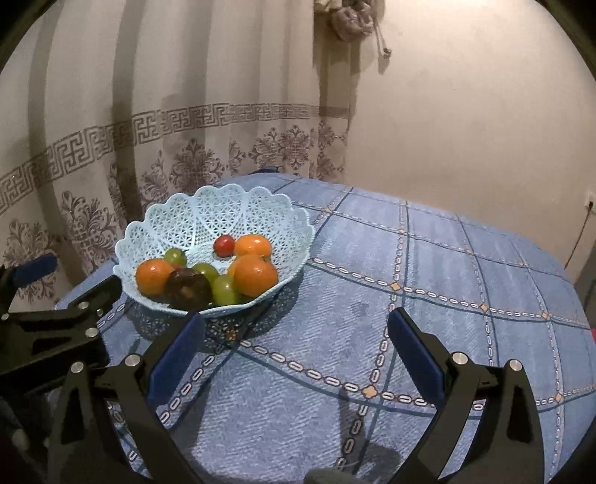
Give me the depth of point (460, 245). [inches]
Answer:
12.3 inches, roughly.
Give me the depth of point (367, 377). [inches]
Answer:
6.2 inches, roughly.
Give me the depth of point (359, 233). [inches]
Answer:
12.7 inches, roughly.
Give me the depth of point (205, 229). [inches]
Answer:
11.8 inches, roughly.
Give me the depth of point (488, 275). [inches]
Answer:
9.8 inches, roughly.
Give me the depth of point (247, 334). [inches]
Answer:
7.3 inches, roughly.
